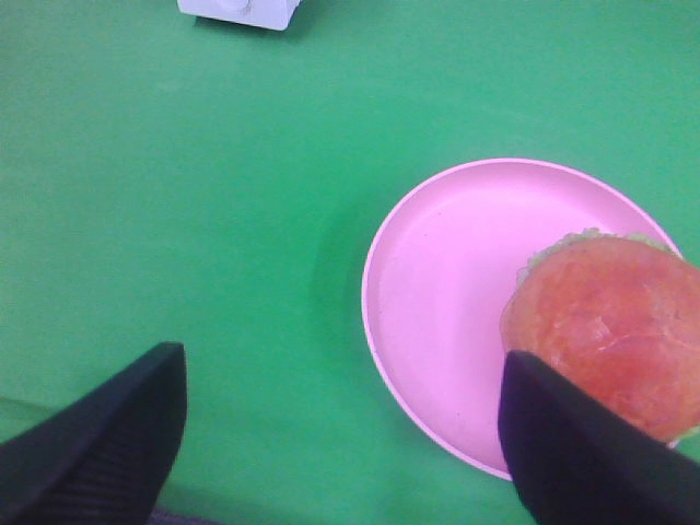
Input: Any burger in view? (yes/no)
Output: Yes.
